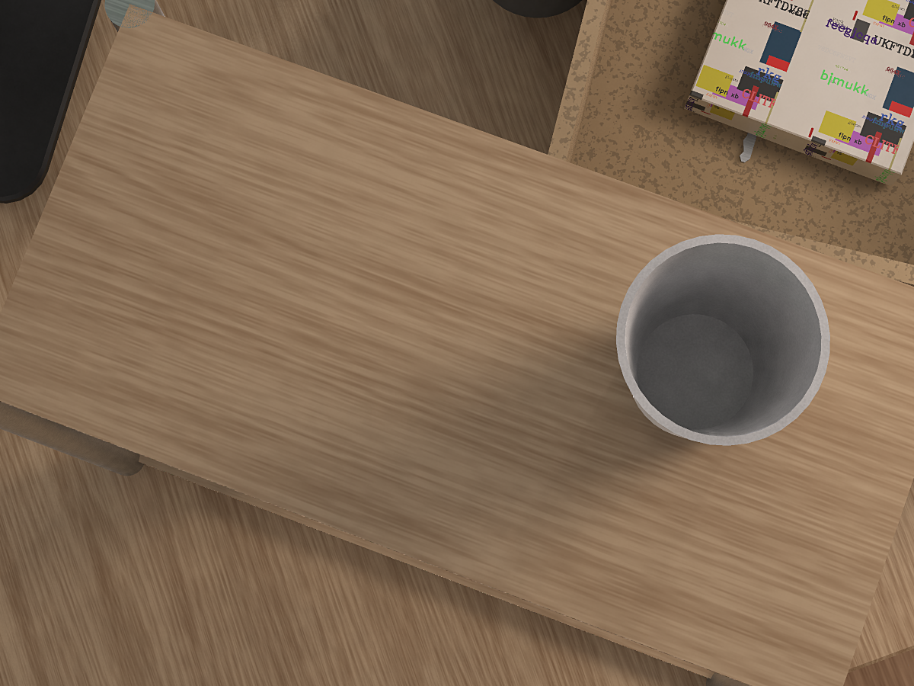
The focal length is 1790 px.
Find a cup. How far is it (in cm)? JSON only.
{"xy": [722, 340], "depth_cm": 69.3}
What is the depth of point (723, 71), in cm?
100.0
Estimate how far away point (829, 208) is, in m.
1.02
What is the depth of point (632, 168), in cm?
102.5
